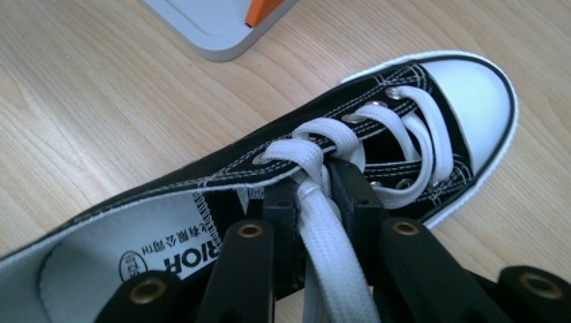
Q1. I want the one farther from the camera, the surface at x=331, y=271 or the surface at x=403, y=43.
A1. The surface at x=403, y=43

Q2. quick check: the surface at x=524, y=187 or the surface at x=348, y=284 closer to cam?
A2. The surface at x=348, y=284

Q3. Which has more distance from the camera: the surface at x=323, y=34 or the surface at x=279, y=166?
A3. The surface at x=323, y=34

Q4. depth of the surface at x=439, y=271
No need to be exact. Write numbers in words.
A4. Fifty-six millimetres

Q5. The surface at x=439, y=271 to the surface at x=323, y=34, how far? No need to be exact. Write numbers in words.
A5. One hundred seventy-three millimetres

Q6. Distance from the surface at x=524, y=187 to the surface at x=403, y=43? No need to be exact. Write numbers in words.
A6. One hundred nineteen millimetres

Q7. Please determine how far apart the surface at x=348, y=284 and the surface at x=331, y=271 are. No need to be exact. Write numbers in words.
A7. Five millimetres

